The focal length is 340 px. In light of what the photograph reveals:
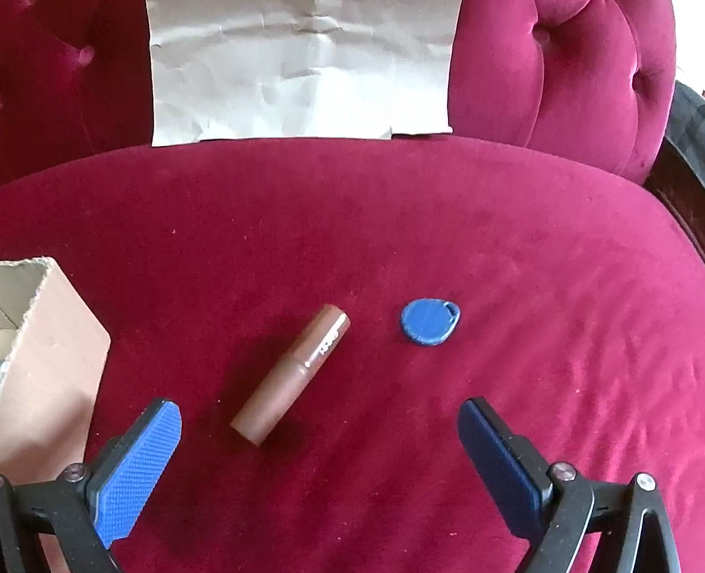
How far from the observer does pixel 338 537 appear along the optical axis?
0.112m

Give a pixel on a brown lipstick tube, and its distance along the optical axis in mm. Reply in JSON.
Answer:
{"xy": [295, 377], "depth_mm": 141}

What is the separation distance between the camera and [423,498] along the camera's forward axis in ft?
0.408

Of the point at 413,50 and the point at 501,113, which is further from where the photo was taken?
the point at 501,113

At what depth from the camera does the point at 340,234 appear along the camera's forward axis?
21.4cm

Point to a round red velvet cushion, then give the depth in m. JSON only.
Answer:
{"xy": [493, 251], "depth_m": 0.214}

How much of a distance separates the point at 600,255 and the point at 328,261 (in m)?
0.222

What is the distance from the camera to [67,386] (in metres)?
0.109

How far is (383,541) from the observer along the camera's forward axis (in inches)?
4.41

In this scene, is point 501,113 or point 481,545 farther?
point 501,113

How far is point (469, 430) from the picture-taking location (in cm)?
9.9

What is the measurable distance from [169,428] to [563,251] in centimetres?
26.8

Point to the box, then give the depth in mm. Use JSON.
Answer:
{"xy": [53, 361], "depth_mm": 100}

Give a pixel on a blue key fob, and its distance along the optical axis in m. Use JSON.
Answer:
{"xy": [431, 322], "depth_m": 0.173}

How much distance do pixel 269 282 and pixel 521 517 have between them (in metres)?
0.165

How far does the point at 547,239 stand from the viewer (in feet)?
0.750

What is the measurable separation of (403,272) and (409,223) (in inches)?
1.72

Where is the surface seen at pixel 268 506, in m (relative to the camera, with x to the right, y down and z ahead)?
(-0.034, 0.093, 0.118)

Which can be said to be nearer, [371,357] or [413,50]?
[371,357]

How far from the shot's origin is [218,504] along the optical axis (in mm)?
115

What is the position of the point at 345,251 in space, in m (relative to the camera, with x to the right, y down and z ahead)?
(-0.004, -0.021, 0.205)
